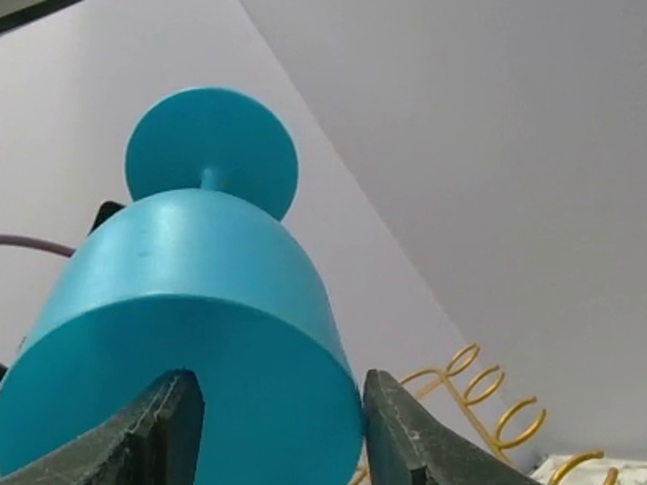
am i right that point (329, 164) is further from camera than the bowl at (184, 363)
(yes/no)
Yes
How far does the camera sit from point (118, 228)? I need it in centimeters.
16.6
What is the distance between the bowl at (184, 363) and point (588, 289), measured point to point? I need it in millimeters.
704
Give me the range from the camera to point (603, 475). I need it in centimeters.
84.5
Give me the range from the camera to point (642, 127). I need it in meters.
0.596
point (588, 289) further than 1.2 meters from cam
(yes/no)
No
